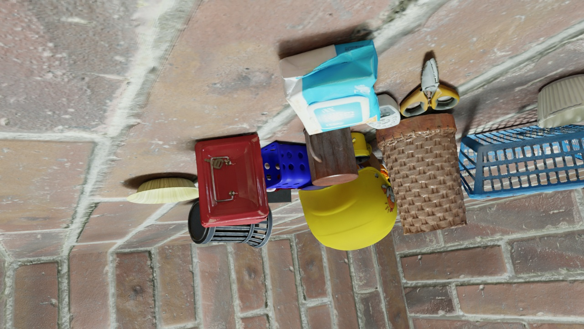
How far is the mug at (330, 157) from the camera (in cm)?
76.9
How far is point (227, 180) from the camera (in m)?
0.739
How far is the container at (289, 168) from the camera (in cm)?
88.1
